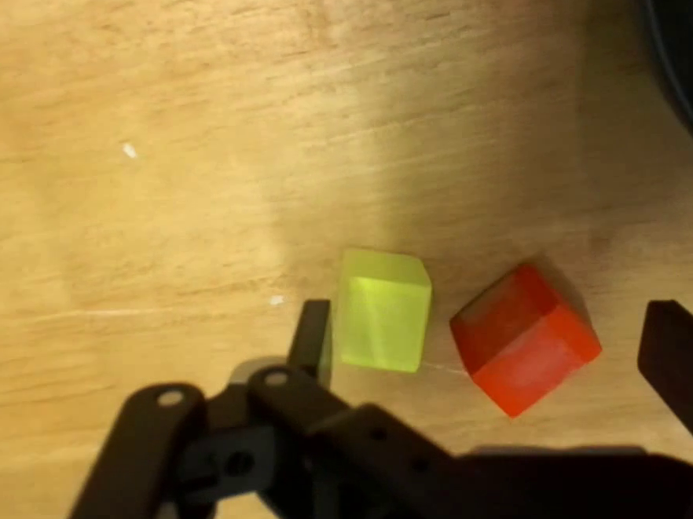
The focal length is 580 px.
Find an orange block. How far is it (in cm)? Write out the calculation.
Location: (528, 341)
Edge pixels: (470, 375), (567, 303)
Span in the image = sqrt((567 - 470)^2 + (375 - 303)^2) = 121 px
True span: about 4.0 cm
Depth = focal length * true span / span in the image = 580 * 4.0 / 121 = 19.2 cm
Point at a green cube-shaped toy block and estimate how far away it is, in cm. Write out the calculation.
Location: (384, 290)
Edge pixels: (374, 367), (390, 254)
Span in the image = sqrt((390 - 374)^2 + (367 - 254)^2) = 114 px
True span: about 4.1 cm
Depth = focal length * true span / span in the image = 580 * 4.1 / 114 = 20.9 cm
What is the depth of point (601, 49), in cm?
18.5
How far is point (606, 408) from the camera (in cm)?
23.5
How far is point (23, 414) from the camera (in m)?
0.259
